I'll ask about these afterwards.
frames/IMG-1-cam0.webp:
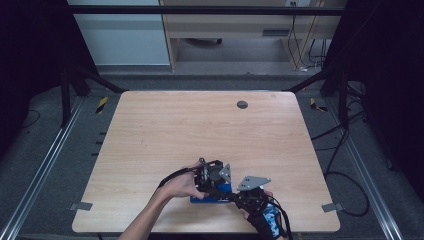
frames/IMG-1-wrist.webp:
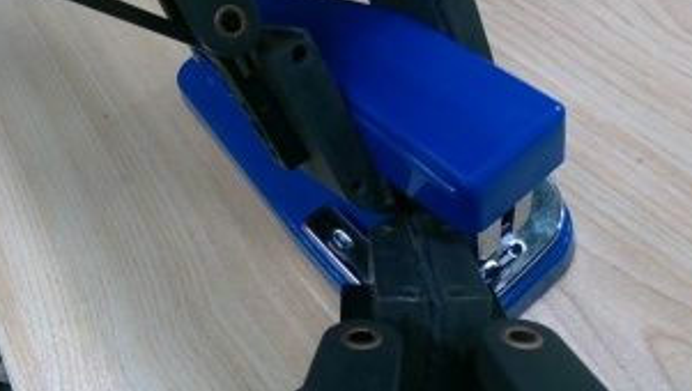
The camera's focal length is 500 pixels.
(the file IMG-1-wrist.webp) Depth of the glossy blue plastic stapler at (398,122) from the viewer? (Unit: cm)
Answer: Roughly 8.4 cm
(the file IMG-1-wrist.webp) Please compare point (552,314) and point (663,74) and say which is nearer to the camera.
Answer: Point (552,314)
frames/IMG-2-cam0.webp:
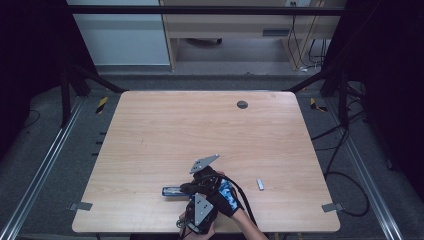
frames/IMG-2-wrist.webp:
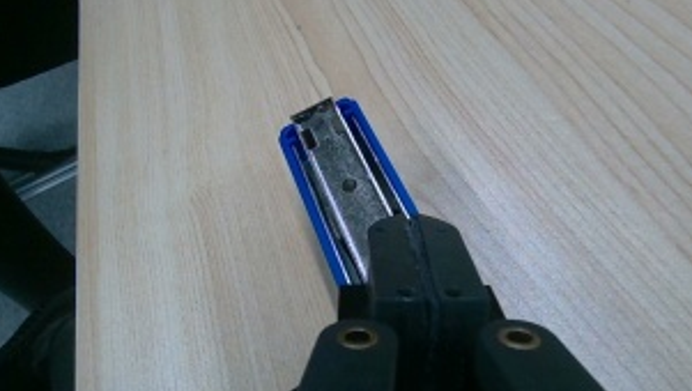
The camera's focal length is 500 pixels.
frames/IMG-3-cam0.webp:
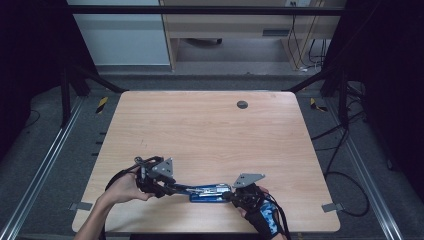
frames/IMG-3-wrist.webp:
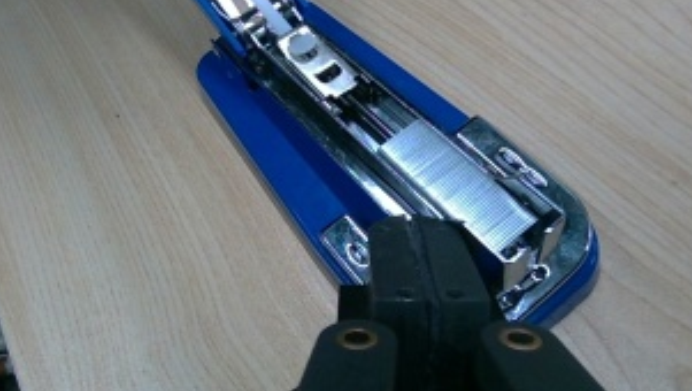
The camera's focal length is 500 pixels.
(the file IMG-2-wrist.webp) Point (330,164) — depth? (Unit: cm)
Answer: Roughly 12.7 cm
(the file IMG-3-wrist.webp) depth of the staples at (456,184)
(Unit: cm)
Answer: Roughly 10.6 cm
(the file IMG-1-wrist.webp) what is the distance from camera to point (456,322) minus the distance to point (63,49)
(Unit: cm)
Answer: Roughly -14.9 cm
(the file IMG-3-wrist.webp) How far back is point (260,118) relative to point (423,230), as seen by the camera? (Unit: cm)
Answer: Roughly 5.9 cm
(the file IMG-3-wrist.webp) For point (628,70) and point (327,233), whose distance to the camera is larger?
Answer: Point (628,70)
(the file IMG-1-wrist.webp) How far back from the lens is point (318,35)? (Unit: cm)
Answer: Roughly 10.4 cm
